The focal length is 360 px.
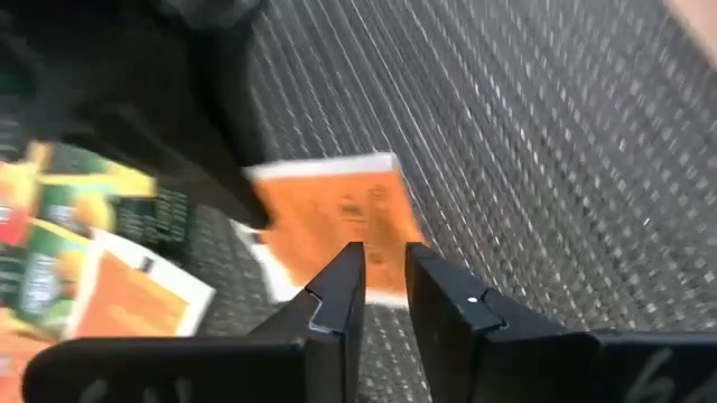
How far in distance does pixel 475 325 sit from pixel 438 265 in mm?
26

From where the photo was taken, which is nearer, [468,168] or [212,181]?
[212,181]

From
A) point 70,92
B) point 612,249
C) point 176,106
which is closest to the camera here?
point 70,92

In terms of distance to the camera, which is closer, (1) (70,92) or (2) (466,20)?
(1) (70,92)

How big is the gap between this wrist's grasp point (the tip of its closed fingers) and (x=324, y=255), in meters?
0.055

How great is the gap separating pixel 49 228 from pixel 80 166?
0.119ft

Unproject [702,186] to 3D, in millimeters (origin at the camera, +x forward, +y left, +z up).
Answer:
(128, -123, 5)

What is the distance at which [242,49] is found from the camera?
0.411 feet

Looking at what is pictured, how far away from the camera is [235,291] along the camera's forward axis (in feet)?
0.556

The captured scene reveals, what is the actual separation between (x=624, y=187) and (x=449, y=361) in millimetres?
107

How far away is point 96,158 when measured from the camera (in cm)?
19.5

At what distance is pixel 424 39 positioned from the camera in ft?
0.535

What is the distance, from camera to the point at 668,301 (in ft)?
0.412

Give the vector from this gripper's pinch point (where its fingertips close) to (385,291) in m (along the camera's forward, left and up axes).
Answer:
(0.041, -0.003, -0.019)

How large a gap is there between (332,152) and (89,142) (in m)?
0.091

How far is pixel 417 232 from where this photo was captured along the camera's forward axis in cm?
15.0

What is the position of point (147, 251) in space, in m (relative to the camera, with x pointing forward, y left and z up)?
(0.171, 0.097, -0.024)

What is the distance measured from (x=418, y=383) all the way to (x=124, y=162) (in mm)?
133

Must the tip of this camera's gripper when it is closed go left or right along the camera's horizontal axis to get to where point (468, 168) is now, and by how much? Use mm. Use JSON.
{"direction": "right", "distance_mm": 36}

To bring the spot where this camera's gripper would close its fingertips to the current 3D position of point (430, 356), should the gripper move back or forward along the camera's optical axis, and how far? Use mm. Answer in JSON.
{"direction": "back", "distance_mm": 24}

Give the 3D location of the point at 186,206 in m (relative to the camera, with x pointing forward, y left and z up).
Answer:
(0.182, 0.083, -0.003)

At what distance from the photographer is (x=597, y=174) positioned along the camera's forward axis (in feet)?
0.450

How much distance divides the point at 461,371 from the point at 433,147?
0.337ft

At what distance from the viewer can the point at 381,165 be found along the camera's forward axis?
0.523ft

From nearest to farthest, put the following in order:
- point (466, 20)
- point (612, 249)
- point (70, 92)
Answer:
point (70, 92)
point (612, 249)
point (466, 20)

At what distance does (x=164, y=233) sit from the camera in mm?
180

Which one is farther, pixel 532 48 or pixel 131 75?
pixel 532 48
